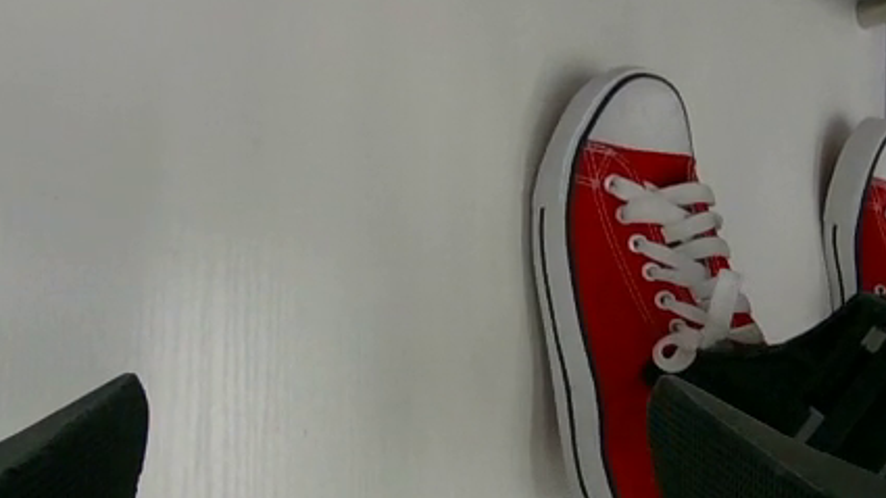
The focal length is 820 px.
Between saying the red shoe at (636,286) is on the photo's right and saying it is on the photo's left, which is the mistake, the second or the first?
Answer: the second
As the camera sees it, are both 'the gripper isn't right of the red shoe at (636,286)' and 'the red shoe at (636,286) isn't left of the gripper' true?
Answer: yes
